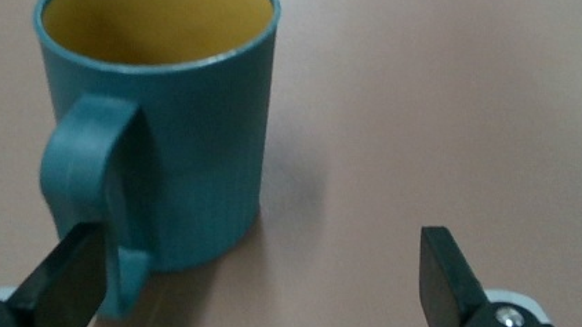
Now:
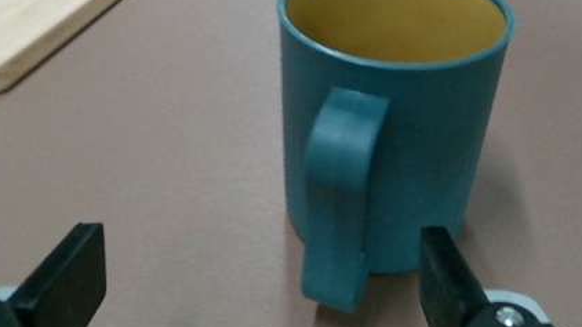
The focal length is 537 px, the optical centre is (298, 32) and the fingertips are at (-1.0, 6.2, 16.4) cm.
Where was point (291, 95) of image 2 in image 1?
[52, 99]
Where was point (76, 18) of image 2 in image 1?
out of view
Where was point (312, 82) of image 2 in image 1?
[63, 87]
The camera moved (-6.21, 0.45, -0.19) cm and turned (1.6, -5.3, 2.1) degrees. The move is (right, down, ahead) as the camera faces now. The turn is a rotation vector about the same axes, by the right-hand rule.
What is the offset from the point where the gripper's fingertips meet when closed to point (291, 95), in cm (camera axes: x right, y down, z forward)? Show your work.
Same point in image 1: (52, 99)
Lens distortion: small
Corrected for the turn = (52, 99) rotated by (-1.6, 5.3, -2.1) degrees = (112, 119)
Parallax in x = 112 - 291 = -179 px
Pixels from centre = 112 - 298 = -186 px
Depth = (focal length * move right - pixels from centre * move ahead) / parallax = (537 * (-6.21) - (-186) * (-0.19)) / (-179) = (-3334.77 - 35.34) / (-179) = -3370.11 / (-179) = 18.8 cm
Right of the camera = (x - centre x) * depth / focal length = (291 - 298) * 18.8 / 537 = -0.2 cm
Down from the camera = (y - centre y) * depth / focal length = (95 - 32) * 18.8 / 537 = 2.2 cm
From the fingertips = (right, down, depth) - fingertips = (-0.2, 2.2, 18.8) - (-1.0, 6.2, 16.4) = (0.8, -4.0, 2.4) cm
Between the fingers? no
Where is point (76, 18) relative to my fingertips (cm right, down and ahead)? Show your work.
Same point in image 1: out of view, so can't triangulate
Depth by eye ≈ 35.1 cm
Right of the camera = (x - centre x) * depth / focal length = (76 - 298) * 35.1 / 537 = -14.5 cm
Down from the camera = (y - centre y) * depth / focal length = (18 - 32) * 35.1 / 537 = -0.9 cm
From the fingertips = (right, down, depth) - fingertips = (-14.5, -0.9, 35.1) - (-1.0, 6.2, 16.4) = (-13.5, -7.1, 18.7) cm
Between the fingers? no
